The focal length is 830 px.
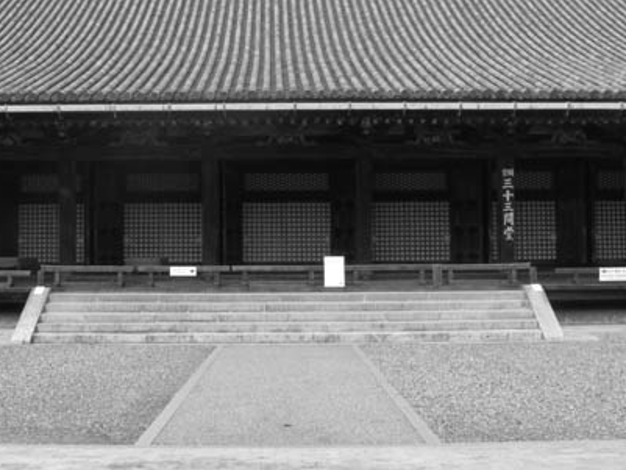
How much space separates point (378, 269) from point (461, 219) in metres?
3.47

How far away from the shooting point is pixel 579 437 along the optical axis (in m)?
6.05

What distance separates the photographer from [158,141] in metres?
13.2

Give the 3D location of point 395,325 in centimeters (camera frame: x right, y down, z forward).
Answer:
(116, 127, 1173)

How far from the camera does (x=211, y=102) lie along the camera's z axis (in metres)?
11.9

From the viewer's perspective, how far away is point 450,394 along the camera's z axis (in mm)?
7616

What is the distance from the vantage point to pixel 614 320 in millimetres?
13231

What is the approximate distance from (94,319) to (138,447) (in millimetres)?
6690

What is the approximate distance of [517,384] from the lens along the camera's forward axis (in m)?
8.12

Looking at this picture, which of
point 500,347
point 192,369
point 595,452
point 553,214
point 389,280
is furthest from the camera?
point 553,214

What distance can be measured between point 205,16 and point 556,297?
8971 millimetres

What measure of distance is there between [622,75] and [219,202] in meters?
6.93

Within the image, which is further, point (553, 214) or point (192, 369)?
point (553, 214)

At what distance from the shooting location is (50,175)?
1562cm

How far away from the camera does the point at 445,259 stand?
15.5 m

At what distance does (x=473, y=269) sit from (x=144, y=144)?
5536mm

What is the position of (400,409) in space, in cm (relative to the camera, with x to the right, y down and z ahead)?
(70, 141, 676)

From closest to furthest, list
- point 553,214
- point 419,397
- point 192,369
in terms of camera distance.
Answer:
point 419,397
point 192,369
point 553,214

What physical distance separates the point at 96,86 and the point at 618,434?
9098 mm

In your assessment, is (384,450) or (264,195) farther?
(264,195)

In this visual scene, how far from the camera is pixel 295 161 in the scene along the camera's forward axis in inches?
608

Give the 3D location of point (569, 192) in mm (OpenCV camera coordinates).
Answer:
(4749, -788, 15529)

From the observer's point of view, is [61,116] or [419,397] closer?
[419,397]
